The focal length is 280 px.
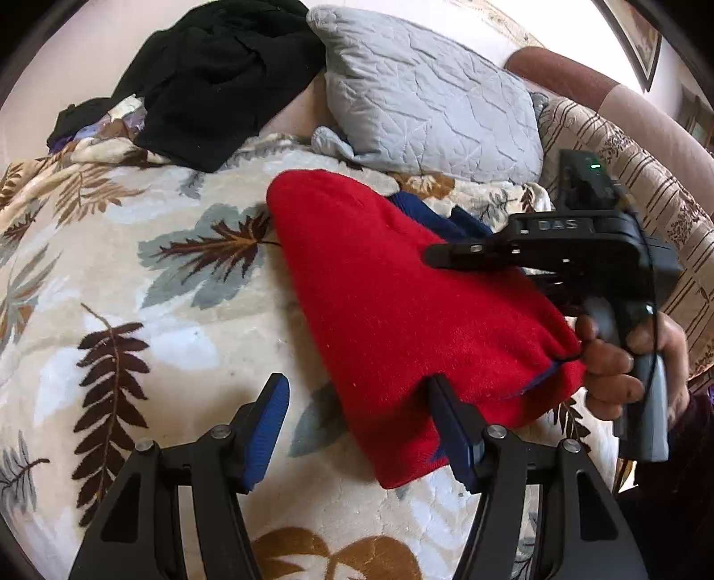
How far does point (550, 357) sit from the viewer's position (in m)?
0.132

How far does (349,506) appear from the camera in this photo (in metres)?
0.126

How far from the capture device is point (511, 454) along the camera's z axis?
61mm

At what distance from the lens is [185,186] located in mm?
260

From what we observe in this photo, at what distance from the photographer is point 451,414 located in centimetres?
8.8

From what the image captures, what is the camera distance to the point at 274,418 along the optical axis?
0.099 m

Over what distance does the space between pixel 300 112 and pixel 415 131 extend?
214 mm

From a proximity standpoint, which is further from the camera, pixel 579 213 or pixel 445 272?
pixel 445 272

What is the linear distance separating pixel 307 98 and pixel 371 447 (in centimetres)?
51.8

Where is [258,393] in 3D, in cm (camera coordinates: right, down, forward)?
(-6.0, 5.3, 15.6)

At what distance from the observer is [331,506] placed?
0.408 ft

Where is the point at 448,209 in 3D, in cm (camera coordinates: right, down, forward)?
(13.4, -14.3, 36.3)

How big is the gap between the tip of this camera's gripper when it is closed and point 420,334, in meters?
0.040

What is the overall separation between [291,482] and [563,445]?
135 mm

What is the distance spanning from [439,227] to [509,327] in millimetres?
187

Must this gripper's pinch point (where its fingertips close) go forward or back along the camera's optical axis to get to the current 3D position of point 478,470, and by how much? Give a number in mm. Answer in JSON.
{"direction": "back", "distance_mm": 67}

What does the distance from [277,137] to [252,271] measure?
1.038ft

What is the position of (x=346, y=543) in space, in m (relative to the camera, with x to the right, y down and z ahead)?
(-0.005, 0.131, 0.110)

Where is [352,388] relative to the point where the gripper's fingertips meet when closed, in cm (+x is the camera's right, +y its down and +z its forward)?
(-0.1, 0.6, 0.4)

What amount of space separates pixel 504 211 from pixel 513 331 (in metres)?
0.402

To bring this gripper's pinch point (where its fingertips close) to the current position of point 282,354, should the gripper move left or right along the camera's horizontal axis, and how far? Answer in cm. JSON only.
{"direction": "left", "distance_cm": 4.9}

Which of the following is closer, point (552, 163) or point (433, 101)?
point (433, 101)

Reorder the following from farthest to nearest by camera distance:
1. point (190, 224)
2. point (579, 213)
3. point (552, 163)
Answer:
point (552, 163)
point (190, 224)
point (579, 213)

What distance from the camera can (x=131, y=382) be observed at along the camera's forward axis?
0.129m

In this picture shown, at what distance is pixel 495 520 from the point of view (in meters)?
0.041

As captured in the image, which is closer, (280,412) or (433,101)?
(280,412)

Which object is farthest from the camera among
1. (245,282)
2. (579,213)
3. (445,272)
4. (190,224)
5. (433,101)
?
(433,101)
